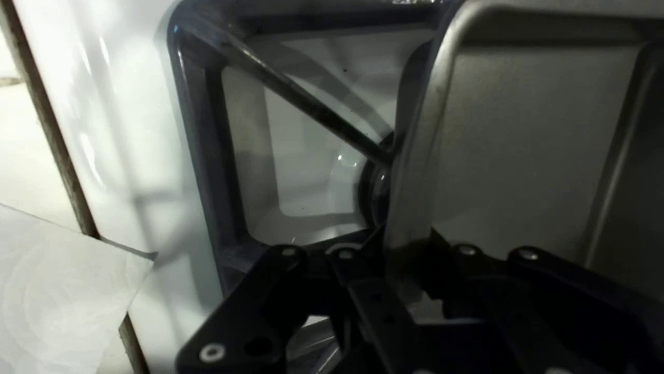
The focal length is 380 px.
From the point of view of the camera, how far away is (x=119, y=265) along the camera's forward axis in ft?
0.54

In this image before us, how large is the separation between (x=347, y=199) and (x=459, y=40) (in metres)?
0.14

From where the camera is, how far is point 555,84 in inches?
7.96

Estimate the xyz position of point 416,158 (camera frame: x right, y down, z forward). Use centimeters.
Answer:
(2.6, -1.0, 12.2)

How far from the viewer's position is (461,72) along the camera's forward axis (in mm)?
174

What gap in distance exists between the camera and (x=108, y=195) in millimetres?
158

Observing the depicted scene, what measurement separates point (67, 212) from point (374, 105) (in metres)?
0.16

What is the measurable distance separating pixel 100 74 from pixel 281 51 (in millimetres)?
84

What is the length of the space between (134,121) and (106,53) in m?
0.03

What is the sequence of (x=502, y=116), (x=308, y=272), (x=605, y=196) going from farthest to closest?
(x=605, y=196)
(x=502, y=116)
(x=308, y=272)

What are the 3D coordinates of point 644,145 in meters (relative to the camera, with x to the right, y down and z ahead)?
(0.195, -0.028, 0.240)

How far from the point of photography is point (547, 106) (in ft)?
0.68

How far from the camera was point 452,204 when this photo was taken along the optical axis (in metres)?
0.20

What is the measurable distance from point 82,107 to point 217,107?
0.05 meters

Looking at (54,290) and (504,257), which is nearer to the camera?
(54,290)

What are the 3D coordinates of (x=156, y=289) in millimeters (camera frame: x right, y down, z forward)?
(-85, 48, 181)

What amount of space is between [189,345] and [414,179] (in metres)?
0.08

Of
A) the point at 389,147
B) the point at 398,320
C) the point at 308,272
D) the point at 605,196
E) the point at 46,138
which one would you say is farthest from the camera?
the point at 605,196

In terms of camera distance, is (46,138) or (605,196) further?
(605,196)

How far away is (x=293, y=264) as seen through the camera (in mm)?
117

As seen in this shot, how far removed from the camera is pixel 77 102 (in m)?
0.14

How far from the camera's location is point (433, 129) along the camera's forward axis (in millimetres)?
120

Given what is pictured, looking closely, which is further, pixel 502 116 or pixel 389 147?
pixel 389 147
